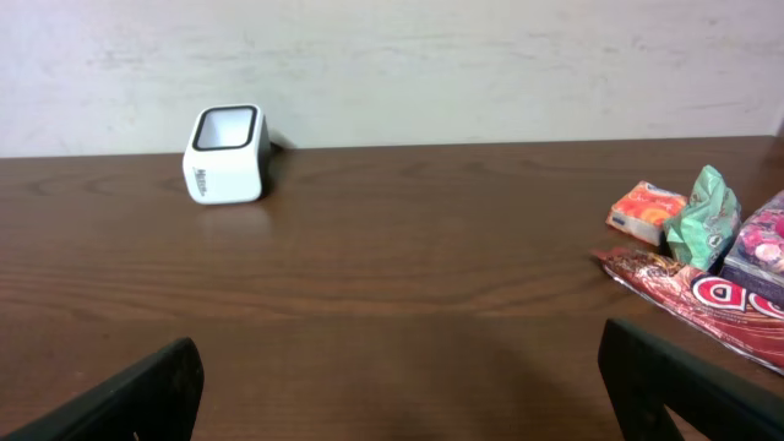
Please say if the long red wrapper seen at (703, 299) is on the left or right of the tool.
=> right
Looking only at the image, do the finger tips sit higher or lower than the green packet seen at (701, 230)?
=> lower
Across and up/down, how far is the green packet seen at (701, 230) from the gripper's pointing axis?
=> 26.1 centimeters to the right, 7.5 centimeters down
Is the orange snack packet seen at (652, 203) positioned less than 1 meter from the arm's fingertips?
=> yes
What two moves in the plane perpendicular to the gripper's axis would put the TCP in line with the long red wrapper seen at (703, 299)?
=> 23.8 centimeters to the right, 10.8 centimeters down
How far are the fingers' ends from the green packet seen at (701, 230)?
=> 35.3 centimeters
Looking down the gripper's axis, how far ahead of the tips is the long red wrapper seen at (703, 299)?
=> 17.6 centimeters
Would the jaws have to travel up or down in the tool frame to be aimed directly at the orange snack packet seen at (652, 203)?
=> down
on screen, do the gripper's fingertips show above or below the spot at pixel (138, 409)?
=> above
